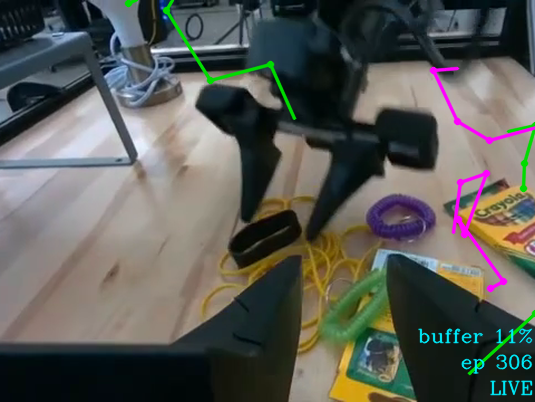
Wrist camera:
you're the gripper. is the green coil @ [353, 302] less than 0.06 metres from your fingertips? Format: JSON {"result": false}
